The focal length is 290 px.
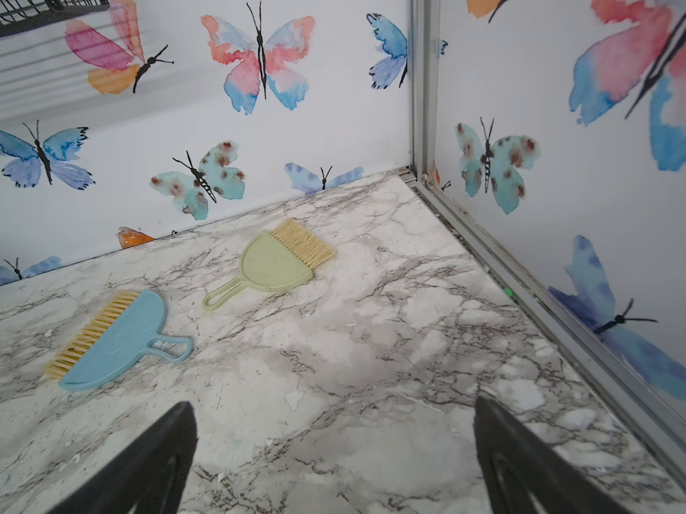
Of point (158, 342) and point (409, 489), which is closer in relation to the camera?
point (409, 489)

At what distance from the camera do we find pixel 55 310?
0.368 m

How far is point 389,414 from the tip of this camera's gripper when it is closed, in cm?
14.9

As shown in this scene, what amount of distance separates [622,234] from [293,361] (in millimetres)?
291

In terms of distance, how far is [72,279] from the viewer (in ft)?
1.358

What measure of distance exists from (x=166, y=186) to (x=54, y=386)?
0.288 m

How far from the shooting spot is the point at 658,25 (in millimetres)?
190

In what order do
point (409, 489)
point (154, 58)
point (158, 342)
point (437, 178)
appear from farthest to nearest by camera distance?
point (437, 178) > point (154, 58) > point (158, 342) > point (409, 489)

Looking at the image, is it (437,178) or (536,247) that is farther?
(437,178)

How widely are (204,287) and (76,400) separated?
156mm

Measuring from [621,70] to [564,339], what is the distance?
0.198 m

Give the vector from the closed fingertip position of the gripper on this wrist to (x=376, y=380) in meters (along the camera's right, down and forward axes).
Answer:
(0.032, 0.046, 0.149)

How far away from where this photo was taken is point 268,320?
306mm

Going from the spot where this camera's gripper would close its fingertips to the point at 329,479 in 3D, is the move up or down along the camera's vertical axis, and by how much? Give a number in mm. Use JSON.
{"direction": "down", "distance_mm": 93}

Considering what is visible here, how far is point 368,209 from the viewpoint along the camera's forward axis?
425 millimetres

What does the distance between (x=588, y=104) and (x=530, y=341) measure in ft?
0.608

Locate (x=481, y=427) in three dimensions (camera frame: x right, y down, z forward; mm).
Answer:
(45, 53, 98)

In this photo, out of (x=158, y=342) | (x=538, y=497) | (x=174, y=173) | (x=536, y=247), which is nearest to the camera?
(x=538, y=497)

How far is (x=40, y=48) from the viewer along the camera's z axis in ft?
1.080

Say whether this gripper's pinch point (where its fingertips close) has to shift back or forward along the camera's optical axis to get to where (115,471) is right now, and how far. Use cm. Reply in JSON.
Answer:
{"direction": "back", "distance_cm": 3.2}

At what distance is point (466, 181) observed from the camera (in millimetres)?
437

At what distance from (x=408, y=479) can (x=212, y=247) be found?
1.180 feet

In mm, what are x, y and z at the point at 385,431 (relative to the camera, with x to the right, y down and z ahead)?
(31, 121, 216)

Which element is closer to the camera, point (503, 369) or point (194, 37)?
point (503, 369)

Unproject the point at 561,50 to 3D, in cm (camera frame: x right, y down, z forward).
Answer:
(18.4, -16.3, 25.3)

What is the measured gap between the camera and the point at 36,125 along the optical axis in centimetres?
36.6

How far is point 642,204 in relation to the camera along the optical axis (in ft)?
0.740
